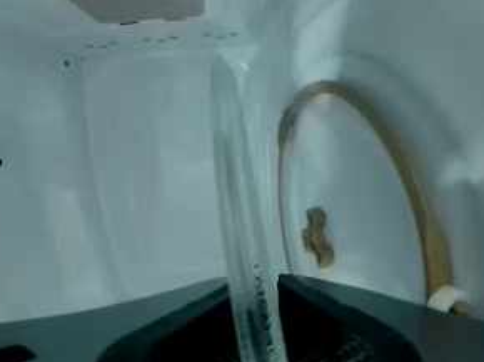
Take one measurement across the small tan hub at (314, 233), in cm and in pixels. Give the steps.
Actual size ~ 3.3 cm
Edges: (310, 209), (321, 267)
Size in pixels = sqrt((321 - 310)**2 + (267 - 209)**2) = 59 px
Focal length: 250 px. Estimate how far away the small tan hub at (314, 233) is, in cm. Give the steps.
Depth = focal length * actual size / size in pixels = 250 * 3.3 / 59 = 14.0 cm
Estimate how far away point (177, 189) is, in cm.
24.8
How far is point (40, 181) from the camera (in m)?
0.181
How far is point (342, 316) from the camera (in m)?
0.069
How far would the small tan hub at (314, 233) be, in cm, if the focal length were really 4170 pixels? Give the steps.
Depth = focal length * actual size / size in pixels = 4170 * 3.3 / 59 = 233.2 cm
